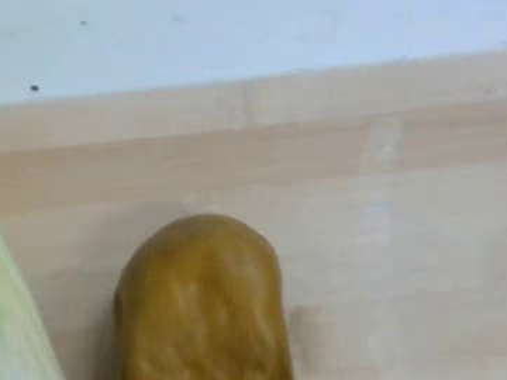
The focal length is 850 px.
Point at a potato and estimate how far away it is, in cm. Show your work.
Pixel: (204, 361)
Endpoints: (121, 369), (291, 354)
Apparent span = √((291 - 121)² + (369 - 354)²) = 171 px
Real span ≈ 5.1 cm
Depth = focal length × real span / apparent span = 850 × 5.1 / 171 = 25.4 cm
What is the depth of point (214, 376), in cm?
25.0
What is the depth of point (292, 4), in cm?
34.5
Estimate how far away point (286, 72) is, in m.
0.34
